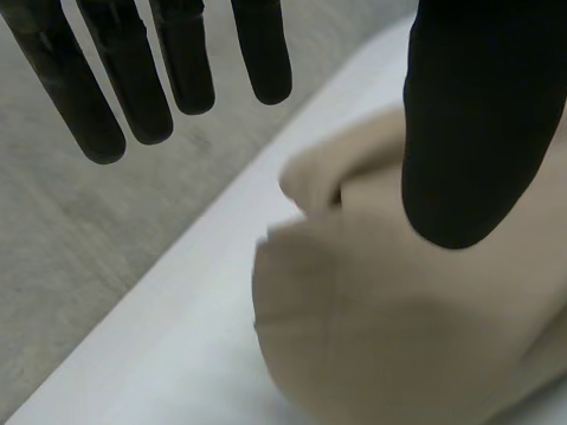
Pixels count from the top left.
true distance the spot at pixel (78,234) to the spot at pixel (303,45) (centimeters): 48.9
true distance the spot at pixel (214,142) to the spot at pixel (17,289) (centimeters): 30.9
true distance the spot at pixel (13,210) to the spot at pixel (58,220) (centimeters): 4.7
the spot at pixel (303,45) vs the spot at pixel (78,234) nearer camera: spot at pixel (78,234)
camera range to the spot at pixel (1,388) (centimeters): 44.0
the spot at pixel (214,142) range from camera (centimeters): 64.0
